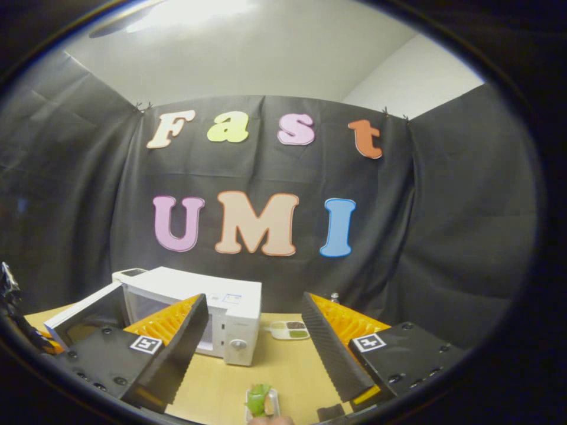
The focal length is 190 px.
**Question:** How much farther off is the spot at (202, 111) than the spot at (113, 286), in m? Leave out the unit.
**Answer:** 0.541

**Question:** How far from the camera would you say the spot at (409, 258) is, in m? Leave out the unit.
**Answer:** 0.829

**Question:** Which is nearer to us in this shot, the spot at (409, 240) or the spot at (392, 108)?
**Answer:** spot at (409, 240)

